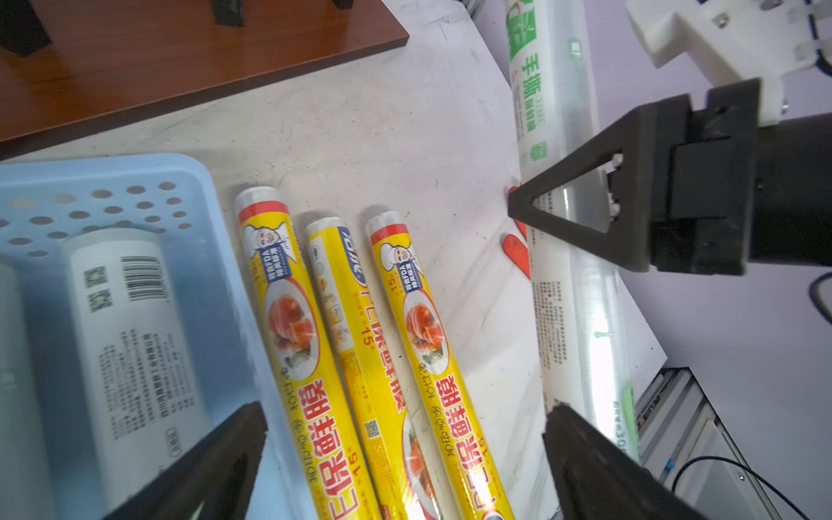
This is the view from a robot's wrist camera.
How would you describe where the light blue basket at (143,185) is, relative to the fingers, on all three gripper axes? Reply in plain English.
Expressed in the hand's own frame, the displacement to the light blue basket is 15.6 cm left, 4.6 cm up and 10.7 cm forward.
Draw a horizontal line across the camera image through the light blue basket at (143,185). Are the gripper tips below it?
Yes.
